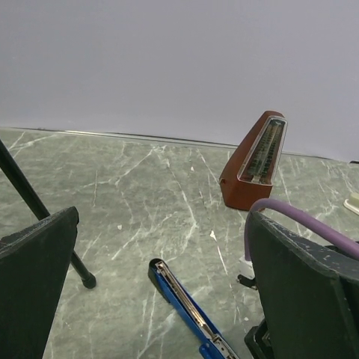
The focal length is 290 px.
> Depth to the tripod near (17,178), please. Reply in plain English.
The depth is 26 cm.
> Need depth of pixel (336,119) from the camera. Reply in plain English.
Depth: 84 cm.
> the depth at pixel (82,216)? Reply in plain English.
It's about 52 cm away.
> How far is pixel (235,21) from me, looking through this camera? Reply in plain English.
Looks like 62 cm.
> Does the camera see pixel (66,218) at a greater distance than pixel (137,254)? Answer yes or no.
no
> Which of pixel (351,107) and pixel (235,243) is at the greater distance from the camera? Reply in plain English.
Pixel (351,107), I'd say.
